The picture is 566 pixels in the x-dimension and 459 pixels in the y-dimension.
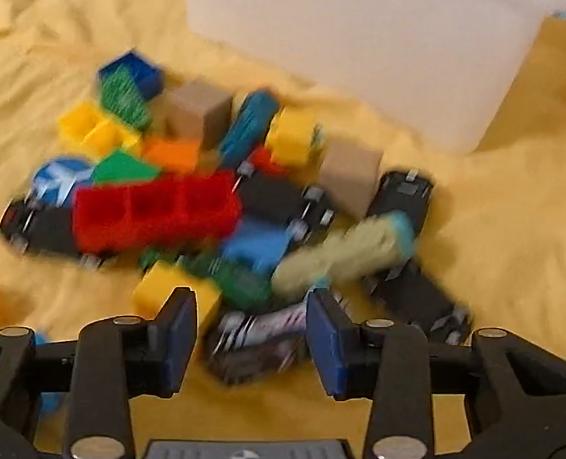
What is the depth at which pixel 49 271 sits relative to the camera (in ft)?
0.76

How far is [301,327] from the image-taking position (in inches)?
8.11

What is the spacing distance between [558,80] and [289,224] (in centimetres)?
27.8

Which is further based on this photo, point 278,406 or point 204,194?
point 204,194

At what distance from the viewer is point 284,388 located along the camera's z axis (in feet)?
0.69

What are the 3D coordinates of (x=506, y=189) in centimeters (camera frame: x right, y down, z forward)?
(13.9, -2.2, 29.7)

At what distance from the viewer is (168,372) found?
0.10 metres

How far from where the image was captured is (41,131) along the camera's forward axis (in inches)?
11.23

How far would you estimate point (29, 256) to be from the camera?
0.774ft

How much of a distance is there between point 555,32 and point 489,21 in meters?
0.20

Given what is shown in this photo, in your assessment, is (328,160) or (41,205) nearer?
(41,205)

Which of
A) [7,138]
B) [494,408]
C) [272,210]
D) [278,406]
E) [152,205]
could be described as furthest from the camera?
[7,138]

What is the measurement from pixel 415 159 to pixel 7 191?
239mm

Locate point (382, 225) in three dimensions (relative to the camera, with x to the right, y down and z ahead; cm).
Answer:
(4.5, -0.2, 22.9)

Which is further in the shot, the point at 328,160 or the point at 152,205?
the point at 328,160

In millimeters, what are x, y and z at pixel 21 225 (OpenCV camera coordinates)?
(-127, 0, 229)

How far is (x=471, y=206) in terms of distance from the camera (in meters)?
0.29

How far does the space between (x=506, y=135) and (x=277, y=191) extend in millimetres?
181

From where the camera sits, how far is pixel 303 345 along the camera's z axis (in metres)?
0.21

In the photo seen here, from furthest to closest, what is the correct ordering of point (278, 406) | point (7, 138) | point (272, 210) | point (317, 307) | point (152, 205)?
1. point (7, 138)
2. point (272, 210)
3. point (152, 205)
4. point (278, 406)
5. point (317, 307)

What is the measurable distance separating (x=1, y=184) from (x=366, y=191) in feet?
0.66

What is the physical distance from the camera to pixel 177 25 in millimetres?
377

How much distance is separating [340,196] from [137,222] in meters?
0.10
